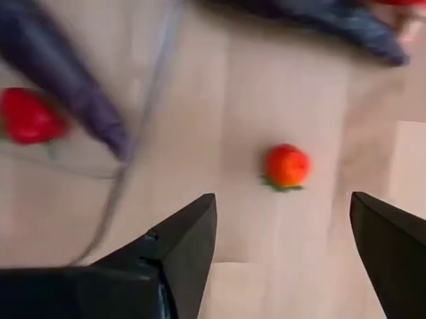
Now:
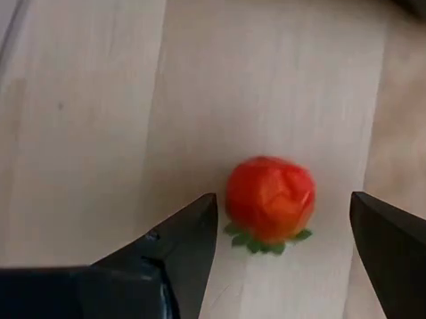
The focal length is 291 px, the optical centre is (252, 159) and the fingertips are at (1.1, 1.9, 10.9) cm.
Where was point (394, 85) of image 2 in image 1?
[354, 96]
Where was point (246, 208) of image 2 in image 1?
[277, 172]
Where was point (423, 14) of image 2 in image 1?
[368, 55]
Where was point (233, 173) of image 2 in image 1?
[268, 153]
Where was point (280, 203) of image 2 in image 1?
[293, 169]
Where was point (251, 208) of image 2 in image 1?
[280, 171]
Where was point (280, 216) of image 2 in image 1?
[292, 175]
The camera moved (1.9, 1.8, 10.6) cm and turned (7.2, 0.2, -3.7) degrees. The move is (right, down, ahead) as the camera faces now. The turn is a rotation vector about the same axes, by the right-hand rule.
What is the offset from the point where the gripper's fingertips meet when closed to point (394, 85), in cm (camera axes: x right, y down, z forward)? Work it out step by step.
Same point in image 1: (354, 96)
Lens distortion: small
With the camera's turn undone = (354, 96) rotated by (-7.2, -0.2, 3.7) degrees = (354, 140)
Shift in y = 140 − 85 = 55 px
Pixels from centre = 140 − 159 = -19 px
Depth = (focal length × move down − pixels from centre × move ahead) / shift = (291 × 1.8 − (-19) × 10.6) / 55 = (523.8 − (-201.4)) / 55 = 725.2 / 55 = 13.2 cm
Right of the camera = (x − centre x) × depth / focal length = (394 − 252) × 13.2 / 291 = 6.4 cm
Down from the camera = (y − centre y) × depth / focal length = (85 − 159) × 13.2 / 291 = -3.4 cm
From the fingertips = (right, down, depth) − fingertips = (6.4, -3.4, 13.2) − (1.1, 1.9, 10.9) = (5.3, -5.3, 2.3) cm
Between the fingers? no
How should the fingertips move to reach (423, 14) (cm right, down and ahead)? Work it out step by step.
Same point in image 1: (368, 55)
Lens distortion: small
With the camera's turn undone = (368, 55) rotated by (-7.2, -0.2, 3.7) degrees = (368, 102)
Shift in y = 102 − 14 = 88 px
Pixels from centre = 102 − 159 = -57 px
Depth = (focal length × move down − pixels from centre × move ahead) / shift = (291 × 1.8 − (-57) × 10.6) / 88 = (523.8 − (-604.2)) / 88 = 1128 / 88 = 12.8 cm
Right of the camera = (x − centre x) × depth / focal length = (423 − 252) × 12.8 / 291 = 7.5 cm
Down from the camera = (y − centre y) × depth / focal length = (14 − 159) × 12.8 / 291 = -6.4 cm
From the fingertips = (right, down, depth) − fingertips = (7.5, -6.4, 12.8) − (1.1, 1.9, 10.9) = (6.4, -8.3, 1.9) cm
Between the fingers? no
